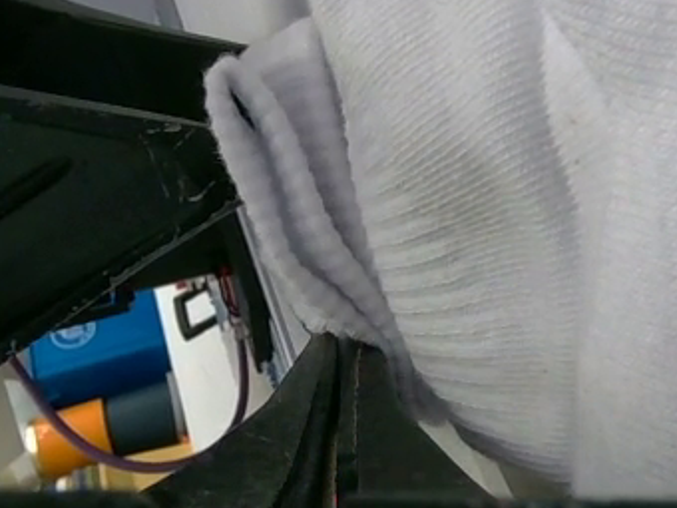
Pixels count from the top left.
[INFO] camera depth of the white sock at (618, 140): 7.5 centimetres.
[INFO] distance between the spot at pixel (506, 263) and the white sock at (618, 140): 3.0 centimetres.
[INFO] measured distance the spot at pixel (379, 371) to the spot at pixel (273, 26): 13.6 centimetres.
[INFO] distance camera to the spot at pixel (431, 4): 9.8 centimetres.
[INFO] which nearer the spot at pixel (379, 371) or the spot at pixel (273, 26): The spot at pixel (379, 371).
